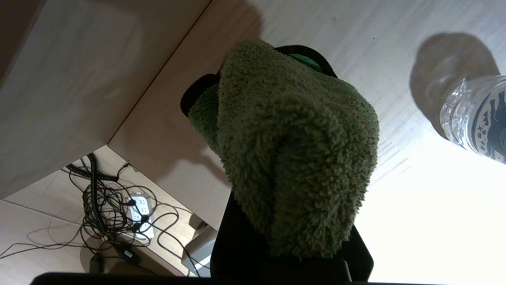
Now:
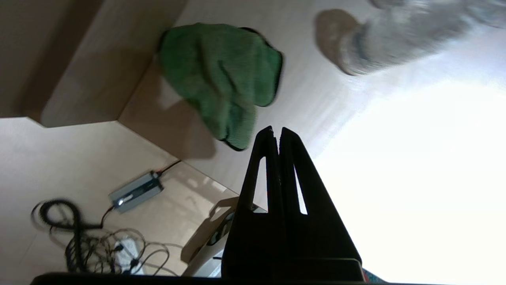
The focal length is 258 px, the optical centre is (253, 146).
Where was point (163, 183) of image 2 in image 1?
hidden
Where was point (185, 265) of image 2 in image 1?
[193, 230]
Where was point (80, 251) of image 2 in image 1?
[96, 196]
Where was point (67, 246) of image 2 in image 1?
[85, 190]
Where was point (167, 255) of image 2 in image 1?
[176, 217]
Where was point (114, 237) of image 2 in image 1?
[127, 191]
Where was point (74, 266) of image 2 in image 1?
[90, 209]
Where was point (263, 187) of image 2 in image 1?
hidden
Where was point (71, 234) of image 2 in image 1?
[88, 180]
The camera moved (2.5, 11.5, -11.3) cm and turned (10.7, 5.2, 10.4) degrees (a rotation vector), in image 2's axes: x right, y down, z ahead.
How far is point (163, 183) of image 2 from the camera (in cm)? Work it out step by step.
Same point in image 1: hidden, so can't triangulate
Depth ≈ 115.5 cm
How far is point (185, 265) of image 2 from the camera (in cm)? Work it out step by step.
Same point in image 1: (193, 230)
Lens distortion: small
Corrected for the turn = (193, 230) rotated by (-10.7, -5.2, -10.4) degrees = (184, 303)
Disparity in y = 303 − 265 = 38 px
Pixels from centre = 303 − 146 = 157 px
Depth = (focal length × move down − pixels from centre × move ahead) / disparity = (258 × 11.5 − 157 × (-11.3)) / 38 = (2967 − (-1774.1)) / 38 = 4741.1 / 38 = 124.8 cm
